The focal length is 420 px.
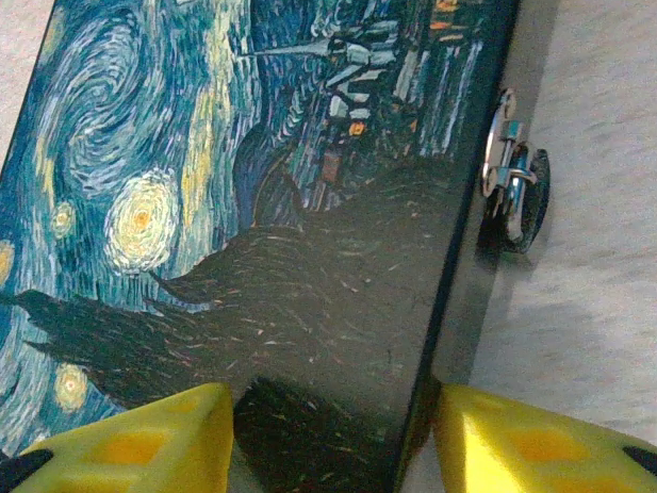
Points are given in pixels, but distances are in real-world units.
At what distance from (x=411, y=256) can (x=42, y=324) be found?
127 mm

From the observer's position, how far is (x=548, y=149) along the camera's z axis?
15.3cm

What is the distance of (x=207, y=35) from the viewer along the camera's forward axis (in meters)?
0.116

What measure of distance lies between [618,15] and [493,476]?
6.61 inches

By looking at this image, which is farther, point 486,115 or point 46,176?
point 46,176

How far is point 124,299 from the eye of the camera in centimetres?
11.6

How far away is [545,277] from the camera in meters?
0.146

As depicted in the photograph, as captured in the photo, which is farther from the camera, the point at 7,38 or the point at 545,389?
the point at 7,38

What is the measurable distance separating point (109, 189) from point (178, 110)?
3.5 cm

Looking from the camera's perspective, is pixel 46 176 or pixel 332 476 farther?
pixel 46 176

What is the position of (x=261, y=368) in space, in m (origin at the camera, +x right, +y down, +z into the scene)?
(-0.014, 0.026, 0.089)

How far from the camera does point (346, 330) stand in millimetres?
82

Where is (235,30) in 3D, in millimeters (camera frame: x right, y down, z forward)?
(-25, -58, 111)

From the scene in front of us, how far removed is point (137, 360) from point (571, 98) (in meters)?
0.169

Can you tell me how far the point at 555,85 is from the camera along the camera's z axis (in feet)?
0.511

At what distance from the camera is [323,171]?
91mm

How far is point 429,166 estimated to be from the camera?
80 mm
